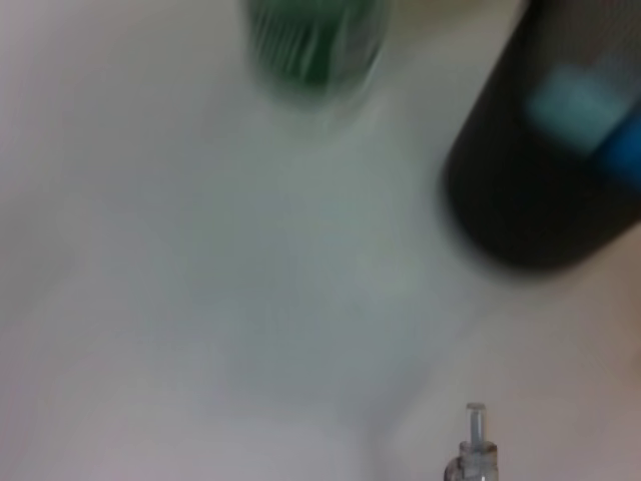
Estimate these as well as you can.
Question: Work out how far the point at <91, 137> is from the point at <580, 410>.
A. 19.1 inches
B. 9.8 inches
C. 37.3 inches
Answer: B. 9.8 inches

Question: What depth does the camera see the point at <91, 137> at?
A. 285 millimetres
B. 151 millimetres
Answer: A. 285 millimetres

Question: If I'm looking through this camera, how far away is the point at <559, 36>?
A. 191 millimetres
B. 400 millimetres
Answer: A. 191 millimetres

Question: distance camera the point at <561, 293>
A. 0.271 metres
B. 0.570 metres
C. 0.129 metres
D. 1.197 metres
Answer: A. 0.271 metres

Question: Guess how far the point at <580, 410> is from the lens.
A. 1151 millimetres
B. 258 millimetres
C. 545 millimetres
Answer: B. 258 millimetres

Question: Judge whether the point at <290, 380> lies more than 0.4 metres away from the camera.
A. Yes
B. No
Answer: B. No

